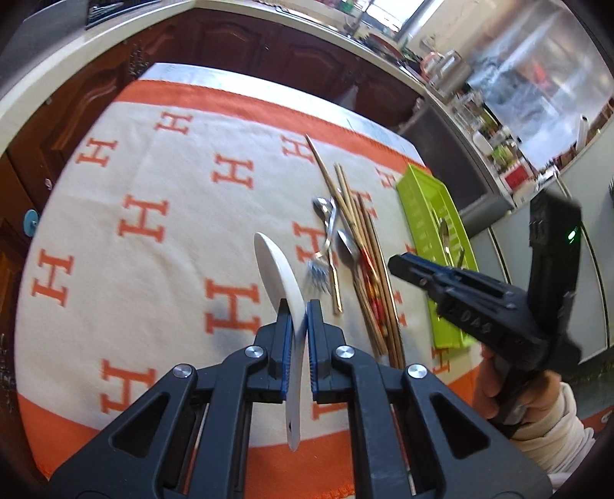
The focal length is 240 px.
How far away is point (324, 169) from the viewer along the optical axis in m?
0.310

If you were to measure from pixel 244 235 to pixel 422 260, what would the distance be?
163 millimetres

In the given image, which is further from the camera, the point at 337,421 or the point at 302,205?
the point at 302,205

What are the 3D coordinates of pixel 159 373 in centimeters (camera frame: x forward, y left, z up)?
(13.1, 10.4, -9.8)

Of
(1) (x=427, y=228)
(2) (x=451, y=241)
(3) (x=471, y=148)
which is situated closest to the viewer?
(1) (x=427, y=228)

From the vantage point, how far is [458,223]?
1.179 feet

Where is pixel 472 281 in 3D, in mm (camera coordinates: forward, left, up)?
(159, -145, -34)

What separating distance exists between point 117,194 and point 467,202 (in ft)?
3.121

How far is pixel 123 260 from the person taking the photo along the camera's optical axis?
0.510 ft

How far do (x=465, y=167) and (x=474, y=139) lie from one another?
0.497 ft

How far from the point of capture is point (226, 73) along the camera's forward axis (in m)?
0.362

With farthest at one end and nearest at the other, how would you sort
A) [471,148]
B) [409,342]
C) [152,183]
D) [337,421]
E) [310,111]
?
[471,148] > [310,111] > [409,342] > [152,183] > [337,421]

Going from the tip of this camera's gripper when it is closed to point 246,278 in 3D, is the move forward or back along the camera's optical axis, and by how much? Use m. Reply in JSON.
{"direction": "forward", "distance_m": 0.069}

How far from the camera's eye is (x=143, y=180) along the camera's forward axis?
0.638ft

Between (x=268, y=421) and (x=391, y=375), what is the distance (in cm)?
13.8

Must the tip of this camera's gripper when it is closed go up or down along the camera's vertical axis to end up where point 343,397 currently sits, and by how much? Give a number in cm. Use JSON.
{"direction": "down", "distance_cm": 1.7}

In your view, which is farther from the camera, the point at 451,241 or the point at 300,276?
the point at 451,241

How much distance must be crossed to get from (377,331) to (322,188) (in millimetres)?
184

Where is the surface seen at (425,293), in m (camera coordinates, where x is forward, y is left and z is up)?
(0.292, -0.173, -0.074)

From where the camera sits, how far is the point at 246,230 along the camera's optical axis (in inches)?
8.69

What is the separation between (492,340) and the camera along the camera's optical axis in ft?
0.292

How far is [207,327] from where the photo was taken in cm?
16.5

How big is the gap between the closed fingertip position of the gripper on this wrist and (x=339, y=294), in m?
0.105

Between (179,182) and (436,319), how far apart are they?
0.347 metres

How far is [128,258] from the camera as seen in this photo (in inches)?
6.23

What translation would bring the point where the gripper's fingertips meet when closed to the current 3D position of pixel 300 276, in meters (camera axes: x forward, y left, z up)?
(0.093, 0.000, 0.001)

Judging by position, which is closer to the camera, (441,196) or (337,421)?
(337,421)
